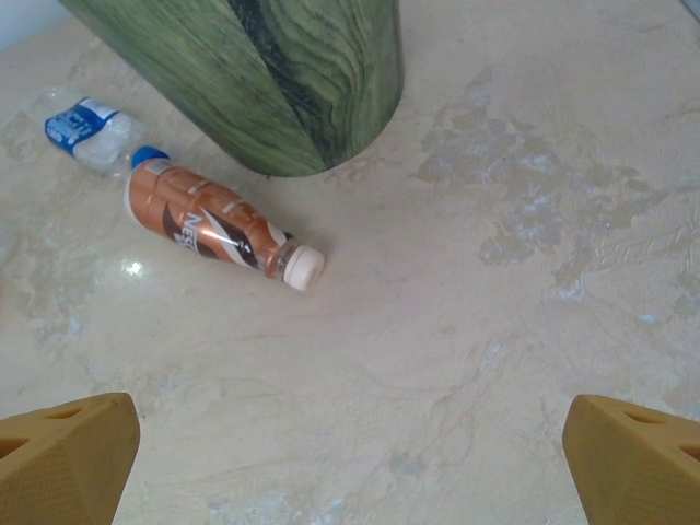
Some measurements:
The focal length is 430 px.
[request] Suppose a robot drags the brown bottle near 213,230 a little to the left. Relative to the image, is that toward the centre or away from the centre?
[reply] away from the centre
[request] To group a napkin with the brown bottle near 213,230, which side of the photo, left or right, should it be placed on?
[reply] left
